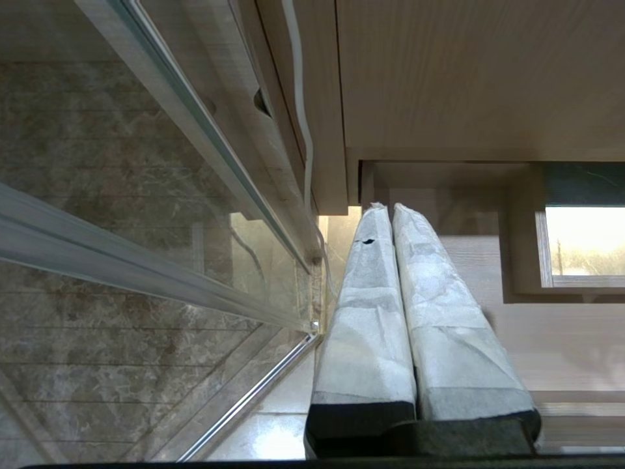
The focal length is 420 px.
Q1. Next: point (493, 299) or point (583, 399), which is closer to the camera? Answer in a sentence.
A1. Point (583, 399) sits closer.

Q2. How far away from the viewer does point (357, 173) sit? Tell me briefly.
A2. Around 0.616 meters.

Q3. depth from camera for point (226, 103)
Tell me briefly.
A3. Roughly 0.328 meters from the viewpoint.

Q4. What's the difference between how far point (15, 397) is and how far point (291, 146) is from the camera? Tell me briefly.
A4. Around 0.438 meters deeper.

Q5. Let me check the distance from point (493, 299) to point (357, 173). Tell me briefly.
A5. Looks like 0.319 meters.

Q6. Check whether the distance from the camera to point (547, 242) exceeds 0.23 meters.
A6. Yes

